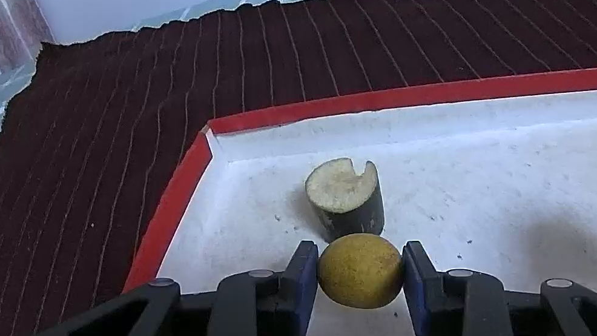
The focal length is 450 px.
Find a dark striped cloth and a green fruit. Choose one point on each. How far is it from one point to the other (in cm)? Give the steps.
Dark striped cloth: at (39, 239), depth ≈ 27.6 cm
Green fruit: at (362, 272), depth ≈ 13.7 cm
Difference in the image plane ≈ 24.7 cm
Depth difference = 27.6 - 13.7 = 13.9 cm
Straight-line distance = √(difference in the image plane² + depth difference²) = √(24.7² + 13.9²) = 28.3 cm
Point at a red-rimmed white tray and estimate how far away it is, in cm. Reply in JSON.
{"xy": [516, 179], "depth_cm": 23.4}
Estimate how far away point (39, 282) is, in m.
0.242
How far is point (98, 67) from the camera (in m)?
0.482
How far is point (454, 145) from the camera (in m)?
0.263
